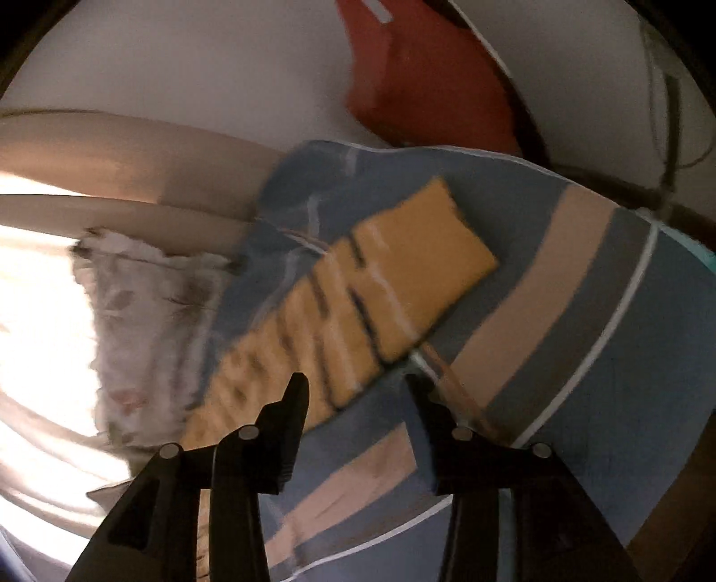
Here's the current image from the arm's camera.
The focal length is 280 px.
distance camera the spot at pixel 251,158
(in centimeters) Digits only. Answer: 34.4
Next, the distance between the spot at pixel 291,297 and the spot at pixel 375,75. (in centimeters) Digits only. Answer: 29.6
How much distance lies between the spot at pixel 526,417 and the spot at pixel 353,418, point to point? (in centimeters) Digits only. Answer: 9.3
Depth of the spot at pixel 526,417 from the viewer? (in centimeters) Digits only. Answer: 8.4
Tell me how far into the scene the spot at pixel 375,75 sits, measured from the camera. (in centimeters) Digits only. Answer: 25.6
